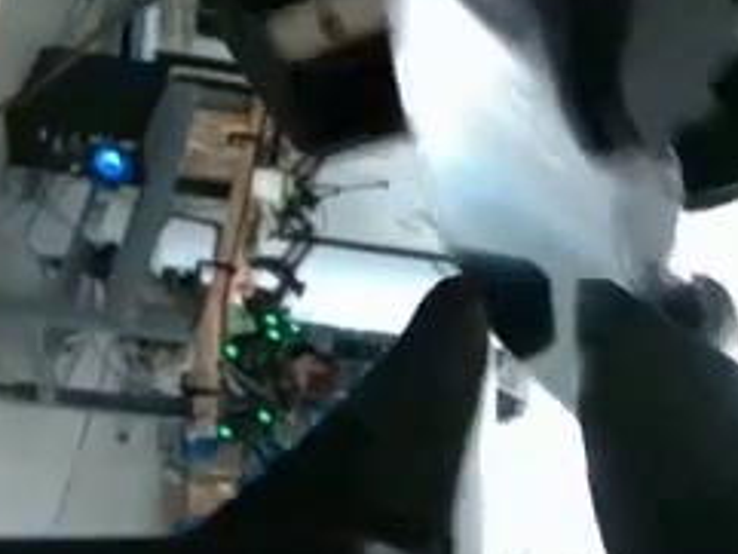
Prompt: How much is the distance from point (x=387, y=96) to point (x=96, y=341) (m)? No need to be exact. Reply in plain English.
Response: 3.9 metres or so.

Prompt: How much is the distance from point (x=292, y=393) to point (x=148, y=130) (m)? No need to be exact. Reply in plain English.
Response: 1.3 metres or so.

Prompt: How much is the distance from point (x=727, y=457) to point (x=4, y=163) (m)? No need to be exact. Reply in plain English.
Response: 3.8 metres or so.

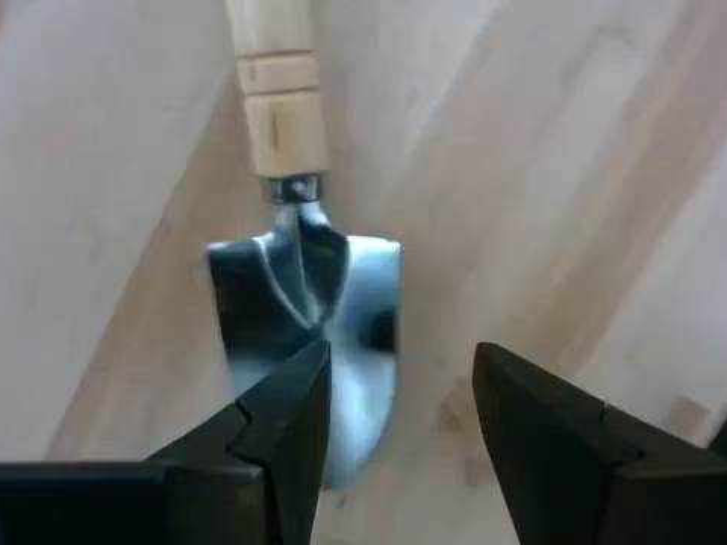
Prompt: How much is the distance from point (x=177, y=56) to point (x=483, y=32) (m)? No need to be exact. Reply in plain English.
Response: 0.1 metres or so.

